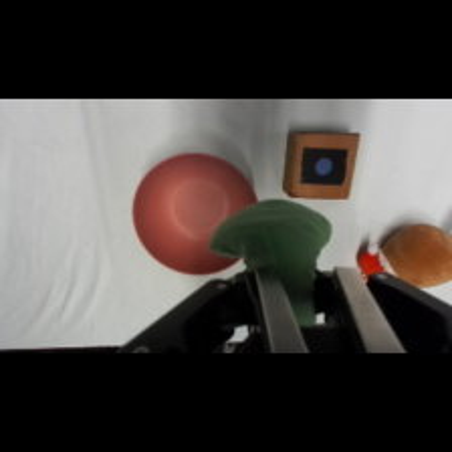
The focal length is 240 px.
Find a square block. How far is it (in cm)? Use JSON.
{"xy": [317, 166], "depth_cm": 33.3}
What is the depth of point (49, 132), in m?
0.355
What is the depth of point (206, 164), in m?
0.342
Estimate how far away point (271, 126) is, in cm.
35.1
